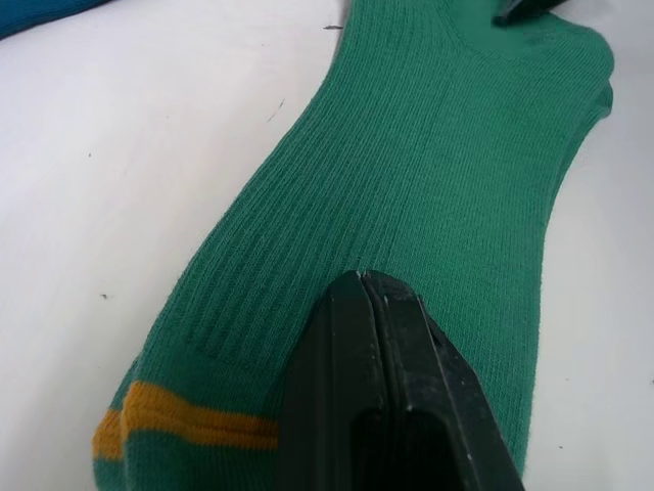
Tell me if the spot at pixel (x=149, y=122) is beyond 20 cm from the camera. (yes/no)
no

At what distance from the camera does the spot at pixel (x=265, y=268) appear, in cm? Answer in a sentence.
It's 9.0 cm away.

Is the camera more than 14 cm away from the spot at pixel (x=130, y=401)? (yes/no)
no

